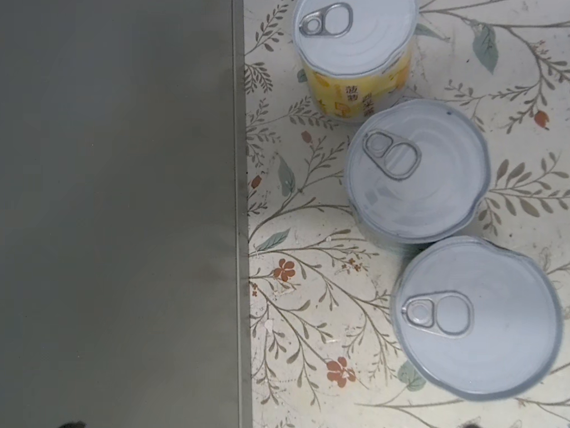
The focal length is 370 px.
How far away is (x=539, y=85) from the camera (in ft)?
0.852

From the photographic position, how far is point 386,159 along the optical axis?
0.213 meters

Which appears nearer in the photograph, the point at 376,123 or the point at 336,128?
the point at 376,123

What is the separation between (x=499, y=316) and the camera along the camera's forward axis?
185 millimetres

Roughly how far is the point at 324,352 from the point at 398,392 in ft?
0.172

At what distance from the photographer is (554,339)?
0.583 ft

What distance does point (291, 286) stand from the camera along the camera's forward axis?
0.889 ft

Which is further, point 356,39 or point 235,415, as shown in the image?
point 235,415

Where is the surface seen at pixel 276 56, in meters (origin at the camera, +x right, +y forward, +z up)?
(-0.008, 0.311, 0.119)

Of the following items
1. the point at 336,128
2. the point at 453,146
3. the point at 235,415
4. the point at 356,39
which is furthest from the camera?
the point at 336,128

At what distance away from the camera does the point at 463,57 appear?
276mm

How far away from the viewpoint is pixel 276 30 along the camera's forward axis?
31.6 cm

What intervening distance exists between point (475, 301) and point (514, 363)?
31mm

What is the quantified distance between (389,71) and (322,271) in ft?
0.426

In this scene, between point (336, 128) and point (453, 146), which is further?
point (336, 128)

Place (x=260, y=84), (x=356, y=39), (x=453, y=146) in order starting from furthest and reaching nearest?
(x=260, y=84) > (x=356, y=39) > (x=453, y=146)

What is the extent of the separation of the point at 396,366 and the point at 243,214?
14.7 centimetres

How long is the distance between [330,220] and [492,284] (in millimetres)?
114

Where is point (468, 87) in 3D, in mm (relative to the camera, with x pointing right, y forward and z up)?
(128, 271, 82)

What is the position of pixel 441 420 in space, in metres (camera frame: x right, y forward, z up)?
(0.098, 0.233, -0.122)

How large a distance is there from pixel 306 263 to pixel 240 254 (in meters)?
0.051

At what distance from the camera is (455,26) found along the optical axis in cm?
28.2

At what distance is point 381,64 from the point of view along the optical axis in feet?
0.736
